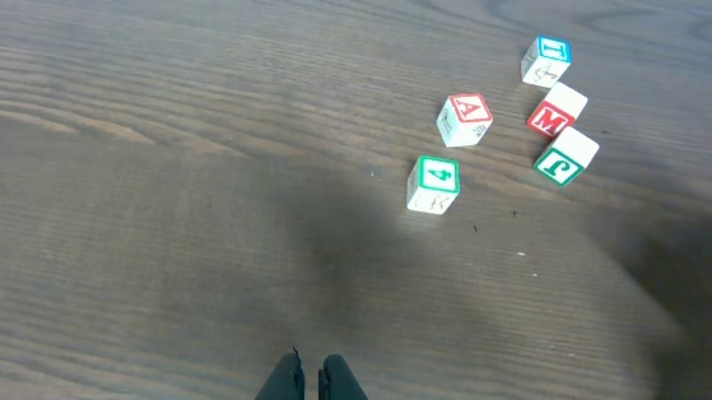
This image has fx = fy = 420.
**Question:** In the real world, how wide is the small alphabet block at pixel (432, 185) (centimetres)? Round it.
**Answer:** 4 cm

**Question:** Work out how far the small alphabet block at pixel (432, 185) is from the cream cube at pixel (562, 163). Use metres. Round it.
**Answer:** 0.12 m

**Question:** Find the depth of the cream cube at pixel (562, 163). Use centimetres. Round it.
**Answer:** 33 cm

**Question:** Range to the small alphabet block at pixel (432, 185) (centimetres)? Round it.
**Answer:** 29 cm

